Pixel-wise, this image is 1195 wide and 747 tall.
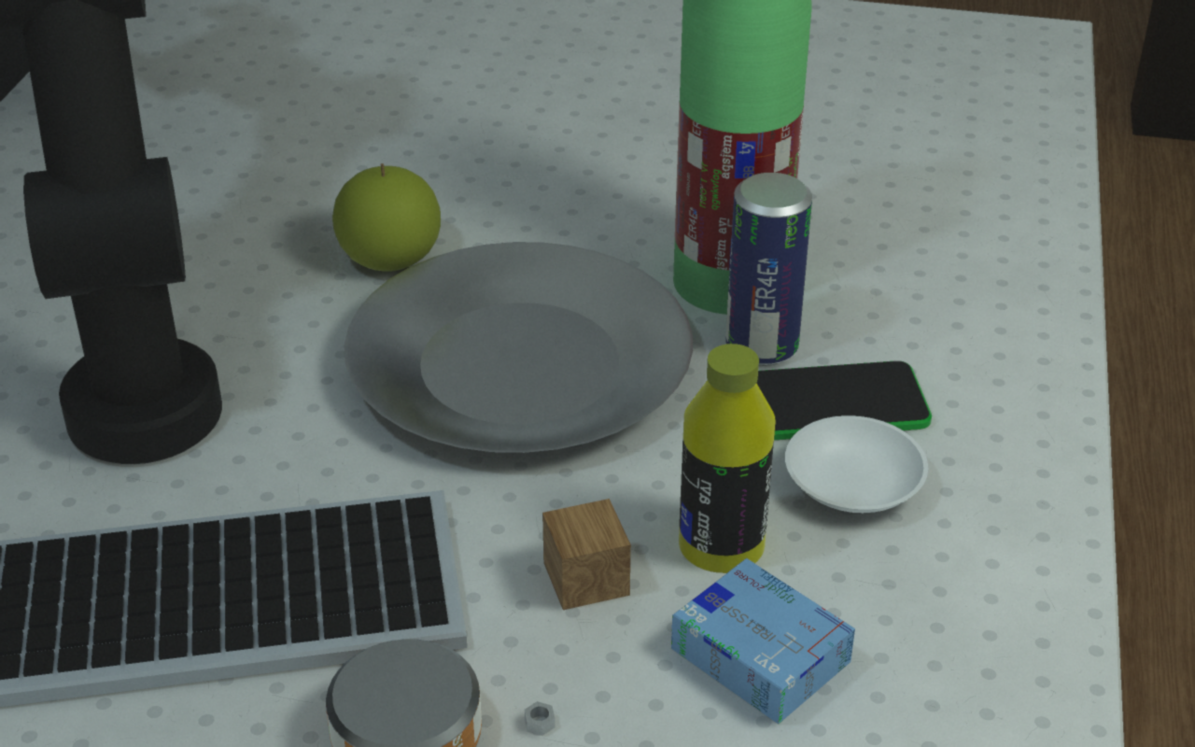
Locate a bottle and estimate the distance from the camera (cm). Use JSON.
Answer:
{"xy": [726, 464], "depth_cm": 103.3}

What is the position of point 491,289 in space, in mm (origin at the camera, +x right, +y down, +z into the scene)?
(-79, -63, 1312)

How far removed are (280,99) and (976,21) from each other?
662mm

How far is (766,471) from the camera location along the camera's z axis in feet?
3.456

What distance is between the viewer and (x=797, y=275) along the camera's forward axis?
3.969 ft

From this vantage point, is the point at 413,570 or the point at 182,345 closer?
the point at 413,570

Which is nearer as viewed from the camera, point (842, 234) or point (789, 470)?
point (789, 470)

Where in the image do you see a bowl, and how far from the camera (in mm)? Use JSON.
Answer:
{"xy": [856, 463], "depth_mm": 1164}

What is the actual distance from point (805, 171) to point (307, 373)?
46.8 cm

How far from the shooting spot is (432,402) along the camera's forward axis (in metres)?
1.211

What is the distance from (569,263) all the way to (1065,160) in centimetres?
45.4

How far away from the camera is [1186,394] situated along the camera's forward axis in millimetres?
2666

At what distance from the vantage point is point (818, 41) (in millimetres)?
1644

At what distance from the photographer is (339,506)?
1.111 metres

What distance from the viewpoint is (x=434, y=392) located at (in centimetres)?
122.3

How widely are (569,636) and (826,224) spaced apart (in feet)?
1.607

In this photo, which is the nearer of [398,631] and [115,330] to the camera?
[398,631]

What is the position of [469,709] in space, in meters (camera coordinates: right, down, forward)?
(-0.070, 0.184, 0.958)

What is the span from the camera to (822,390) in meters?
1.218
